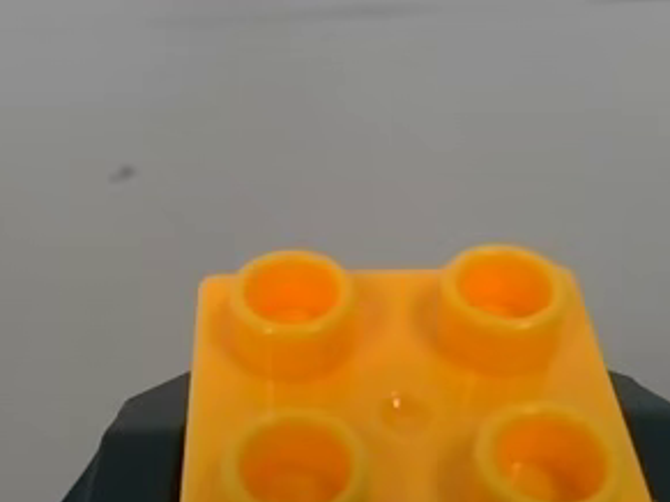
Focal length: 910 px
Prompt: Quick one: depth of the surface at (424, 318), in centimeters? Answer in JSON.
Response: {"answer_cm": 7.7}

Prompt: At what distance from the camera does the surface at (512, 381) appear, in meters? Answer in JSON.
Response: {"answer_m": 0.073}

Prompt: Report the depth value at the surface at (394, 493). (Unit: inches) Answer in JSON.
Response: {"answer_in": 2.5}

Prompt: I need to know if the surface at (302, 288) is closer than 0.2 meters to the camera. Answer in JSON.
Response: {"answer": true}

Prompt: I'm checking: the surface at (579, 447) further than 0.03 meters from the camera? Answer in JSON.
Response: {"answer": true}

